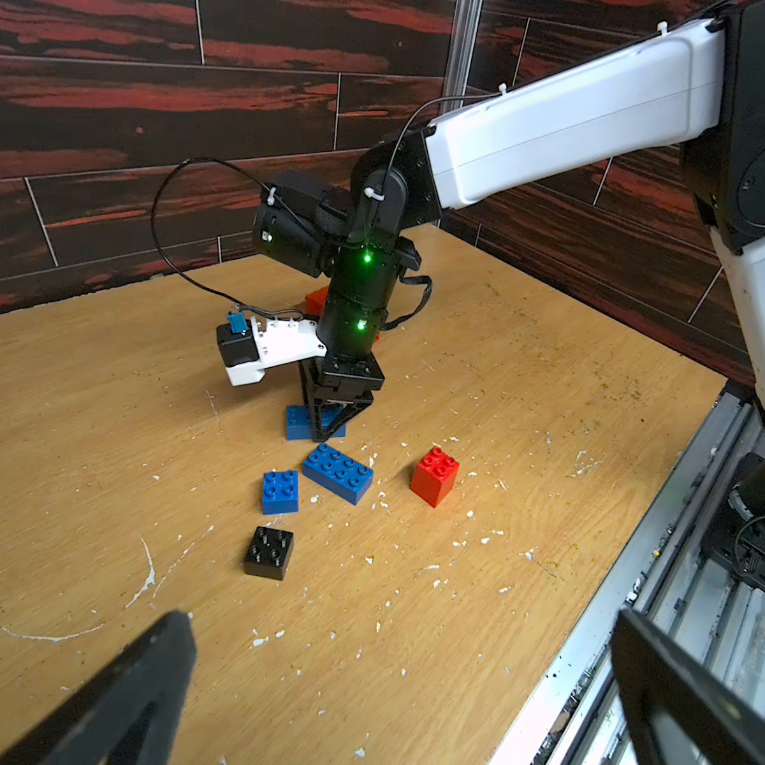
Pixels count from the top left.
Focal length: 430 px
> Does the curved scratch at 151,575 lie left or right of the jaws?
Left, as far as I can tell.
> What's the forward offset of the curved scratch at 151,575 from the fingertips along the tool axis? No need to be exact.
0.18 meters along the approach axis.
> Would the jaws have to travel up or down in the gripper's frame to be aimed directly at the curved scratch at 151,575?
You'd move down.
